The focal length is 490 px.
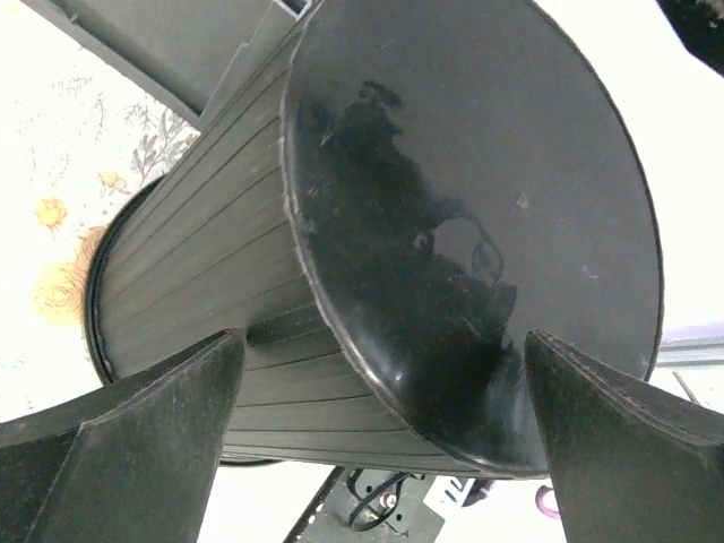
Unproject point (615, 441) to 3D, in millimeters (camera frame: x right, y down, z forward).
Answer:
(47, 32, 87)

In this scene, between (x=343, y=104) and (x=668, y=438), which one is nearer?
(x=668, y=438)

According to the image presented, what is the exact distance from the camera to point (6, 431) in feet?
0.253

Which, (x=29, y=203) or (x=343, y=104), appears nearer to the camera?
(x=343, y=104)

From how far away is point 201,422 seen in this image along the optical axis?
11.9 centimetres

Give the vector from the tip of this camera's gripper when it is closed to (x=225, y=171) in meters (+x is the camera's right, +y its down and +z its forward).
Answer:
(-0.051, -0.053, 0.012)

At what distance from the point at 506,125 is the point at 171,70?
28.3 cm

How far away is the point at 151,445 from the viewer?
0.312 feet

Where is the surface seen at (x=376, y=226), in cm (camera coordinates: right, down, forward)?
(0.4, -1.2, 13.5)

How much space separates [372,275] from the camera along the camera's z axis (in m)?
0.131

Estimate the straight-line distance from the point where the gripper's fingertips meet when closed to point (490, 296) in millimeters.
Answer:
36

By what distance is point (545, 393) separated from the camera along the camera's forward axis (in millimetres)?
127

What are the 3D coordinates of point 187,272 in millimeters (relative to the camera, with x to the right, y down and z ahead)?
(-67, 0, 191)

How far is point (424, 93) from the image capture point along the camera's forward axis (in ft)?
0.513

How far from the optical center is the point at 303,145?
13.0 centimetres

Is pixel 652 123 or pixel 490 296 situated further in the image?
pixel 652 123

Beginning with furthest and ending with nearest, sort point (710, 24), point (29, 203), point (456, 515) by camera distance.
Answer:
point (456, 515)
point (29, 203)
point (710, 24)

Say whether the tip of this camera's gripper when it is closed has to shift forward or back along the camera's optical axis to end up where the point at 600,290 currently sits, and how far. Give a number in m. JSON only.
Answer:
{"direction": "forward", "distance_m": 0.035}

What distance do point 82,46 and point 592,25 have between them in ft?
1.424

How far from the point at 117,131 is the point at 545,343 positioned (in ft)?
1.136

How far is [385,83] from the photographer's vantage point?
0.487 ft

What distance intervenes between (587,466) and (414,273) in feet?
0.213

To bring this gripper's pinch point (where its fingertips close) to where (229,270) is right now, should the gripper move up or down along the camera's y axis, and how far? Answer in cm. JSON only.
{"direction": "up", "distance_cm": 2.1}

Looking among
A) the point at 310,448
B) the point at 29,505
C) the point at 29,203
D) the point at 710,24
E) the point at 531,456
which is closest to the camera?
the point at 29,505

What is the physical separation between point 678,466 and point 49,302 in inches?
13.84

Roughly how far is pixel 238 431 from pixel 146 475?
12.4 centimetres

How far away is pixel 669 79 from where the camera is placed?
0.437 metres
